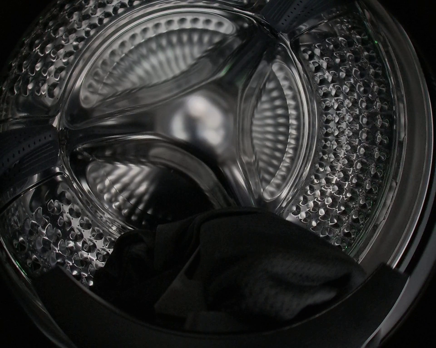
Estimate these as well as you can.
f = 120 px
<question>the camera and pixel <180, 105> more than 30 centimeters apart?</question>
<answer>No.</answer>
